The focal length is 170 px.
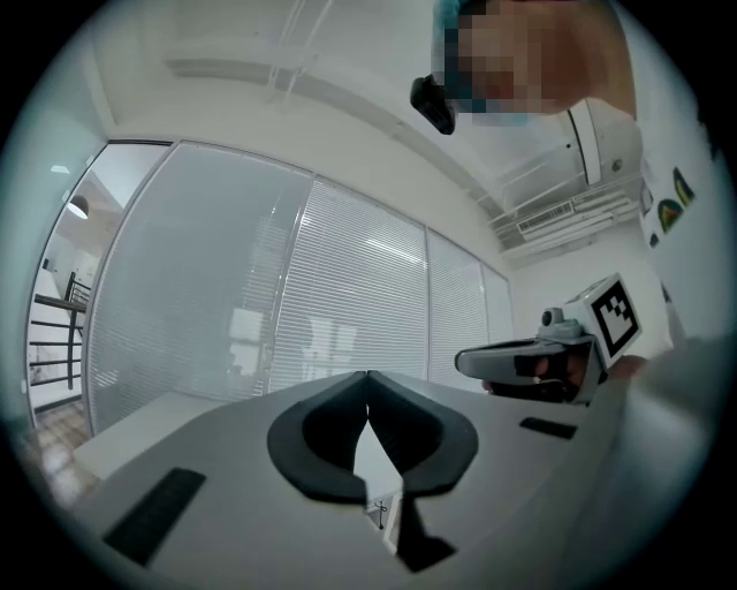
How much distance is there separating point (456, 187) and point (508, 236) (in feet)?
4.879

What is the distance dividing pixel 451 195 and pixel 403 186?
1.013 meters

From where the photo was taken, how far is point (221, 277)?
725 mm

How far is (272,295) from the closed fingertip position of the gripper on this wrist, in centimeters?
90.0

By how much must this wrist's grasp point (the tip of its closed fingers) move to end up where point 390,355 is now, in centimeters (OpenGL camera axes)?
(13.9, -37.1, -101.8)

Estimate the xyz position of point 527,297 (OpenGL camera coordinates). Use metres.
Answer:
(2.763, -0.090, -2.404)

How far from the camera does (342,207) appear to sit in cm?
119.4

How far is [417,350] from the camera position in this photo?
125.2cm

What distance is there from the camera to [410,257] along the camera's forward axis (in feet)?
4.687

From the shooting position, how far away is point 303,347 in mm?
872

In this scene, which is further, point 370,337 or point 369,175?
point 369,175

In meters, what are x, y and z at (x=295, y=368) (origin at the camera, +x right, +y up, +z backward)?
(-0.385, -0.394, -0.824)

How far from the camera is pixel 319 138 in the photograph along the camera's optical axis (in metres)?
1.207

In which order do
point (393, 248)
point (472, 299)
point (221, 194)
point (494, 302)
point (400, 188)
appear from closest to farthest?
point (221, 194), point (393, 248), point (400, 188), point (472, 299), point (494, 302)

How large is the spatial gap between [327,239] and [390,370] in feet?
3.168

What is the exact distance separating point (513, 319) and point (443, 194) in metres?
2.311

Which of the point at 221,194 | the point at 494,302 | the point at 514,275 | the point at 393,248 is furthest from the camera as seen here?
the point at 514,275

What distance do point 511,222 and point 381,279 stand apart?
9.663 feet

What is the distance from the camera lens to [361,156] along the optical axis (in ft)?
4.605

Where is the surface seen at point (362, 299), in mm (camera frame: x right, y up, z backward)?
(-46, -41, -1115)

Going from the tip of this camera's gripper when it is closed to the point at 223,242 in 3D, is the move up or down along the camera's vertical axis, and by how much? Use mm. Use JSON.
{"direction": "up", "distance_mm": 324}

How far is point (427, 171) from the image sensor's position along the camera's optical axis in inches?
77.37

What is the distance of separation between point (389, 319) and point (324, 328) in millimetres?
462

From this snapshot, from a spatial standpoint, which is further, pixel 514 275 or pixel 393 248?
pixel 514 275

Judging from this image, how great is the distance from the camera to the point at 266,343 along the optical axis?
77.7cm

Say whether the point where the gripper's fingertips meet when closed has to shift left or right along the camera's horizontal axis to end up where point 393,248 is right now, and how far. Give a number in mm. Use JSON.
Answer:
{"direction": "right", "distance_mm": 184}
